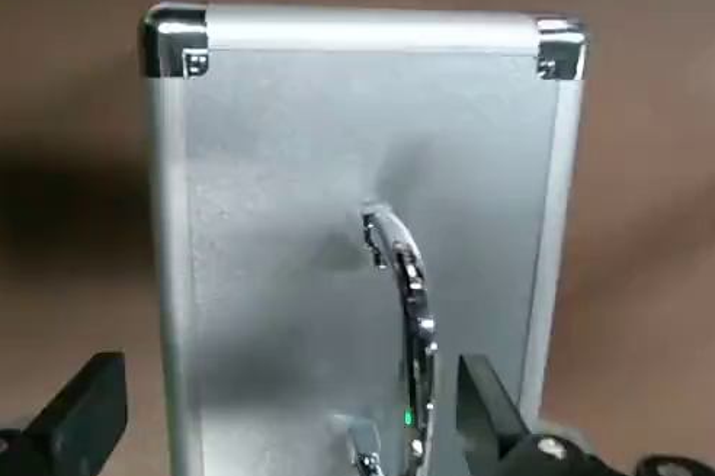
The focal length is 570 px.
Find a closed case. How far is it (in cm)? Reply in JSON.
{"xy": [279, 260], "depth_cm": 20.4}
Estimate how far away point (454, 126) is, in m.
0.20
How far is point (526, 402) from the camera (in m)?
0.23
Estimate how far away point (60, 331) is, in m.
0.36
